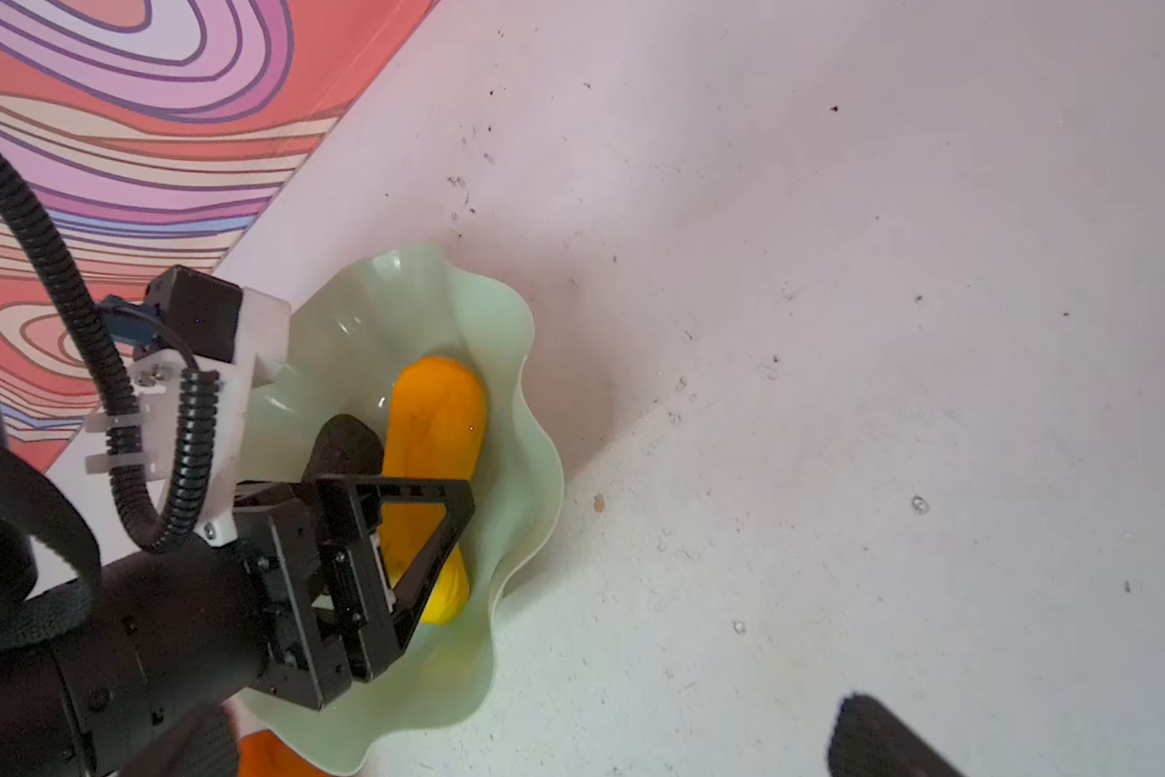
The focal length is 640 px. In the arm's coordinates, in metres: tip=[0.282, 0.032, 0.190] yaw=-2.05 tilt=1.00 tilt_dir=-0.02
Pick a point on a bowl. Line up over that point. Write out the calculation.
Bowl: at (399, 310)
Spot straight below the gripper: (800, 682)
Offset right in the picture ≈ -0.169 m
Offset up in the picture ≈ 0.171 m
Picture right, in the arm's axes = (cos(yaw), sin(yaw)) = (cos(-2.05), sin(-2.05)) = (-0.461, -0.887)
Picture up, in the arm's axes = (-sin(yaw), cos(yaw)) = (0.887, -0.461)
Move = offset right * picture right + offset up * picture up = -0.169 * (-0.461, -0.887) + 0.171 * (0.887, -0.461) = (0.230, 0.071) m
Goal = tip + move = (0.282, 0.032) + (0.230, 0.071) = (0.512, 0.103) m
Length of the move = sqrt(0.230^2 + 0.071^2) = 0.241 m
Lined up already (within 0.02 m)? 0.241 >= 0.02, so no
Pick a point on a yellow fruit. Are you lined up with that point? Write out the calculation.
Yellow fruit: at (437, 405)
Spot straight below the gripper: (800, 682)
Offset right in the picture ≈ -0.138 m
Offset up in the picture ≈ 0.113 m
Picture right, in the arm's axes = (cos(yaw), sin(yaw)) = (cos(-2.05), sin(-2.05)) = (-0.461, -0.887)
Picture up, in the arm's axes = (-sin(yaw), cos(yaw)) = (0.887, -0.461)
Move = offset right * picture right + offset up * picture up = -0.138 * (-0.461, -0.887) + 0.113 * (0.887, -0.461) = (0.164, 0.070) m
Goal = tip + move = (0.282, 0.032) + (0.164, 0.070) = (0.446, 0.102) m
Length of the move = sqrt(0.164^2 + 0.070^2) = 0.178 m
Lined up (within 0.02 m)? 0.178 >= 0.02, so no
